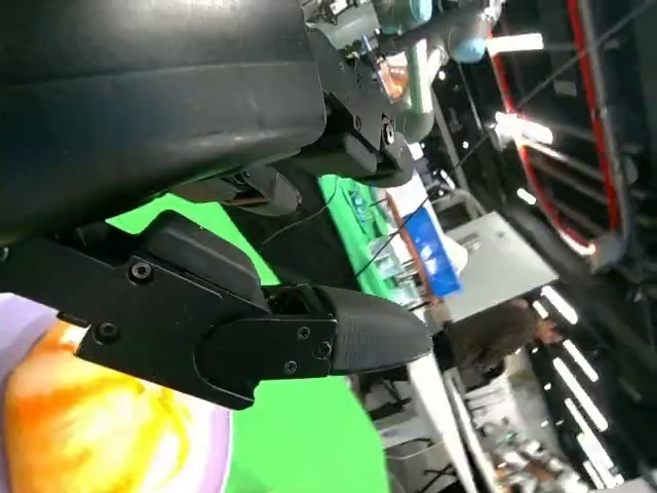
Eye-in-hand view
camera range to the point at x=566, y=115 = 16.7 feet
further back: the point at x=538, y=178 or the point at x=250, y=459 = the point at x=538, y=178
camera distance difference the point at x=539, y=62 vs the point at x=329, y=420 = 15.0 feet
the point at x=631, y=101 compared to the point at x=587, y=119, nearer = the point at x=631, y=101
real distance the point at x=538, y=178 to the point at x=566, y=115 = 3.6 feet
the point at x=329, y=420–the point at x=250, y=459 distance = 0.7 feet
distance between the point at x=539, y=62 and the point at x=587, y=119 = 3.2 feet
